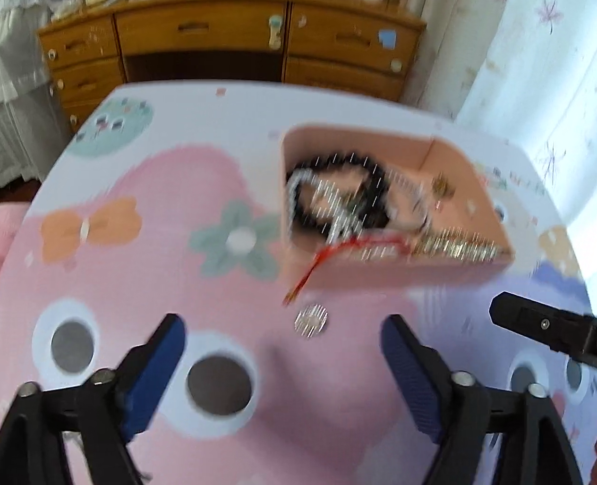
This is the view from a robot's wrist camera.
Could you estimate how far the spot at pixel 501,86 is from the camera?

34.2 centimeters

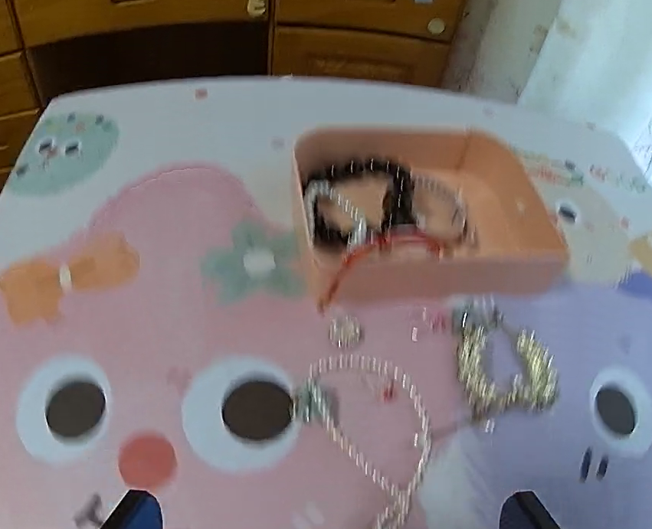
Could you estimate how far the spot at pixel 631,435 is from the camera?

26.6 centimeters

